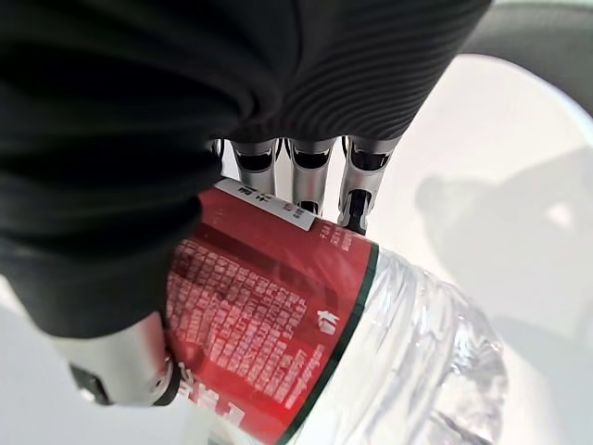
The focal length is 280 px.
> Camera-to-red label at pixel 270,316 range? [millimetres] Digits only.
83
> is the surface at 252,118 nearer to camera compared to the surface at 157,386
Yes.
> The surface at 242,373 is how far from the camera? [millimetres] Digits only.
83
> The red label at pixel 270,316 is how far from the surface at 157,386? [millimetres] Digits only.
42
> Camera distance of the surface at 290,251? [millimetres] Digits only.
89
